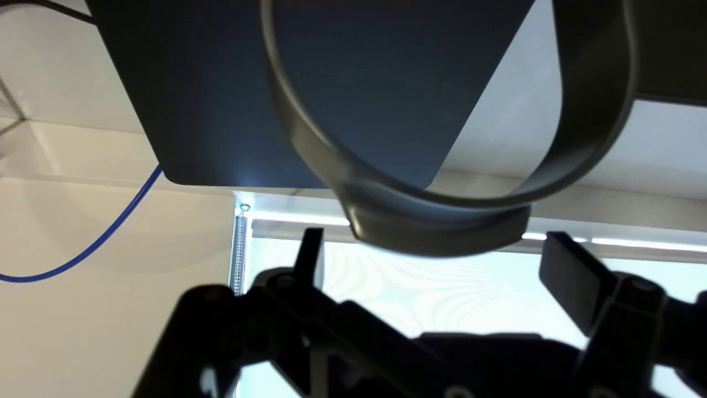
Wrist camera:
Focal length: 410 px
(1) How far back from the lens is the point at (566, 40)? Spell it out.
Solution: sixteen centimetres
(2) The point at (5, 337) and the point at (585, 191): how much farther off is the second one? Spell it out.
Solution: forty-eight centimetres
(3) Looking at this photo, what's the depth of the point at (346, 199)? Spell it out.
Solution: thirteen centimetres
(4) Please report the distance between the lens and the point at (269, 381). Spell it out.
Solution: sixty-six centimetres
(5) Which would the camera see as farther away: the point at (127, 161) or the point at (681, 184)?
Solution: the point at (681, 184)
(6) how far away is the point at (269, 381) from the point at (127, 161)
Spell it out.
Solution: forty-four centimetres
